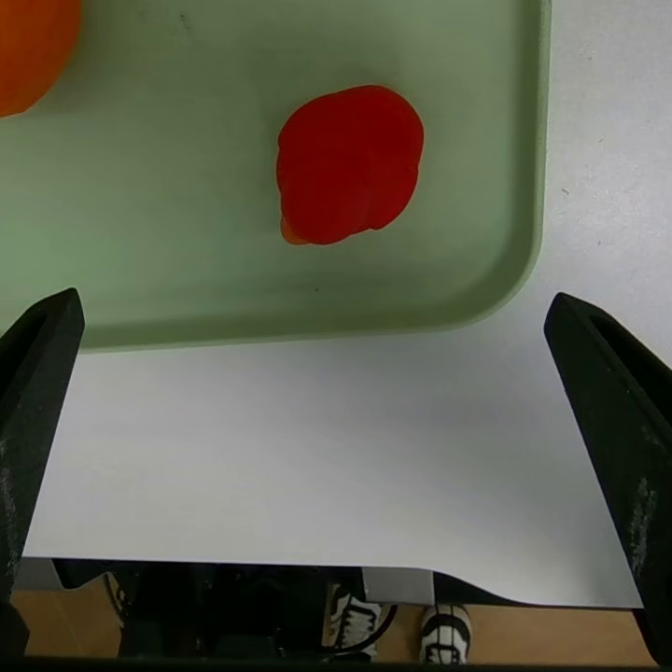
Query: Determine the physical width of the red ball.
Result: 4.5cm, roughly.
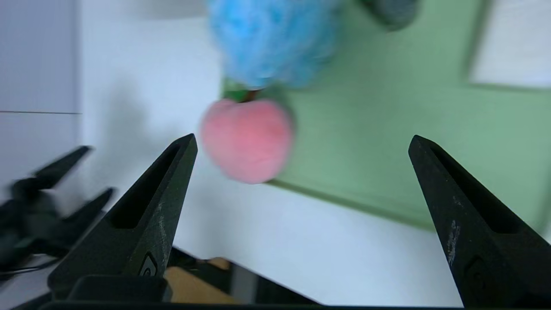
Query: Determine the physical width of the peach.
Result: 10.5cm, roughly.
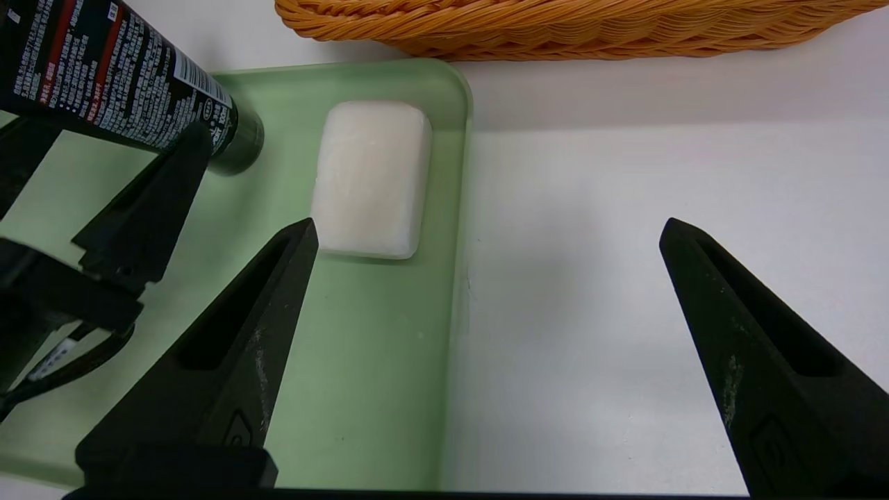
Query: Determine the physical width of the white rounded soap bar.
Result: 6.0cm, roughly.
